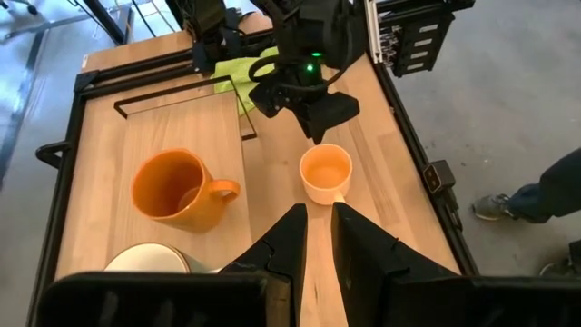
Q: How much does the wrist need to advance for the fingertips to be even with the mug @ (x=178, y=196)?
(a) 52 cm
(b) 100 cm
(c) 14 cm
(d) 27 cm
A: (d) 27 cm
Q: To center the gripper on the mug @ (x=178, y=196), go left or right?
(a) left
(b) right
A: (a) left
